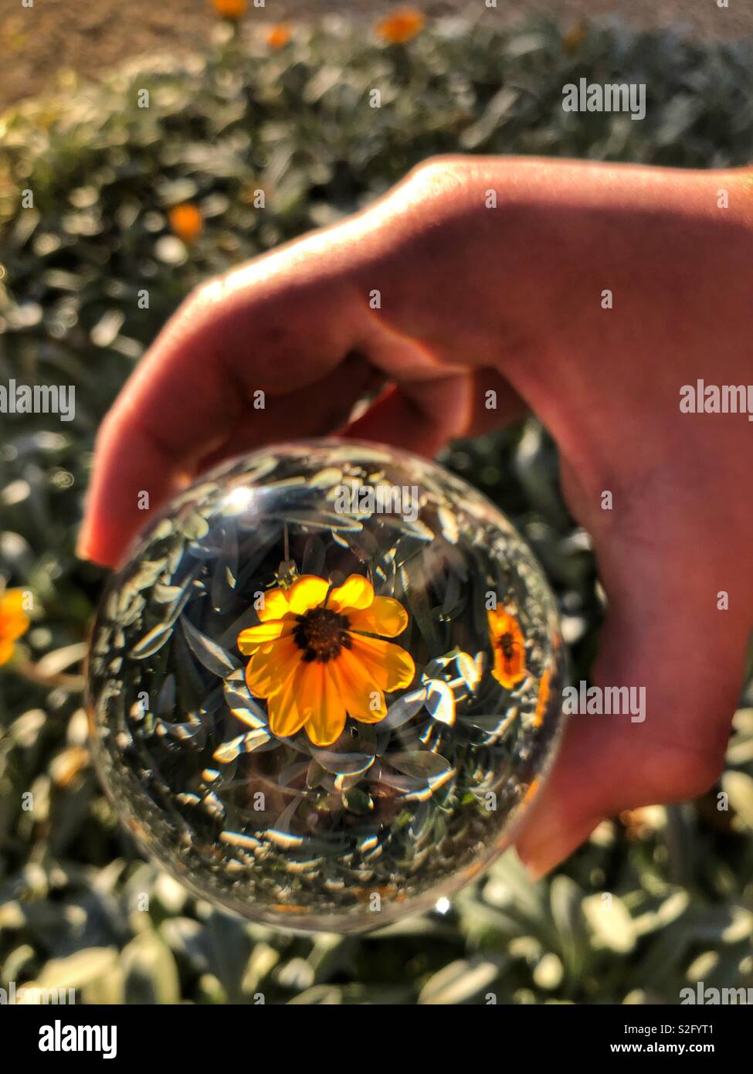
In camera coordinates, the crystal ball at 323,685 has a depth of twenty-two centimetres.
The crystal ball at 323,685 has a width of eight centimetres.
